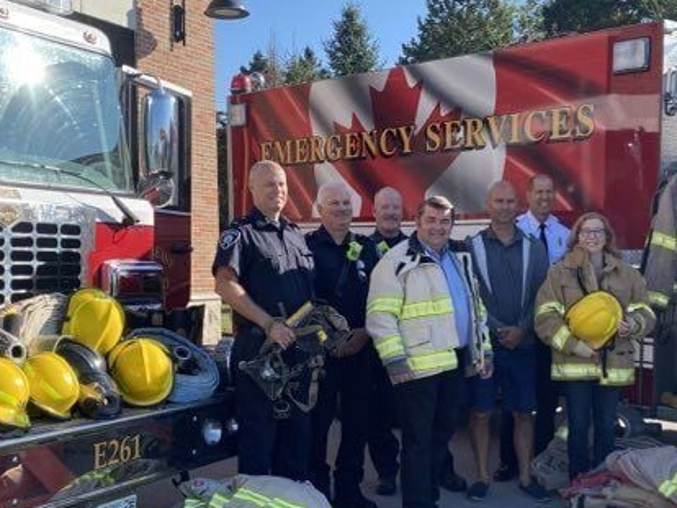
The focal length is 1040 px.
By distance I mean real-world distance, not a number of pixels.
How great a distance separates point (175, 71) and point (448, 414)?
971 cm

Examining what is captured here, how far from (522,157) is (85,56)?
9.40 ft

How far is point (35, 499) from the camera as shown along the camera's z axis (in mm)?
3647

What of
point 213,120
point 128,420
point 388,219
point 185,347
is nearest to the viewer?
point 128,420

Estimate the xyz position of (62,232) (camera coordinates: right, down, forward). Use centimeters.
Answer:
(-123, -9, 465)

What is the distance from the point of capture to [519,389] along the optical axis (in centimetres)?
594

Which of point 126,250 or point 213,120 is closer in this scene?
point 126,250

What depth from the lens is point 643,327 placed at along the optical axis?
5.54 m

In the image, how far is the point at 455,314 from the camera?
520cm

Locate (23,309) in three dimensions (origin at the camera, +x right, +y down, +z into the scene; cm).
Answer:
(-129, 23, 424)

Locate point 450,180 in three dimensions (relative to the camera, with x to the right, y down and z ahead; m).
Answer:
(0.76, -0.49, 7.09)

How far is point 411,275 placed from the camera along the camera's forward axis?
499 cm

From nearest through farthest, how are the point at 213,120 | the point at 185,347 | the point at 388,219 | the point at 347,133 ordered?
the point at 185,347 < the point at 388,219 < the point at 347,133 < the point at 213,120

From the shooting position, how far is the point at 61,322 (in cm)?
441

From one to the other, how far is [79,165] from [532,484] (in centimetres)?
311

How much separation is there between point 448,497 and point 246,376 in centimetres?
180

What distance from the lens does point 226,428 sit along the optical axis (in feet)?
15.4

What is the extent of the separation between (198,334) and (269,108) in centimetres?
314

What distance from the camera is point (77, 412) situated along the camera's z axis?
4.00 metres

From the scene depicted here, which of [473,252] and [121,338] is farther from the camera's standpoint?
[473,252]

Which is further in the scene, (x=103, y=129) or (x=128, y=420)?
(x=103, y=129)

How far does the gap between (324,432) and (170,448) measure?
52.0 inches

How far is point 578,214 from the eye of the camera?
21.1ft
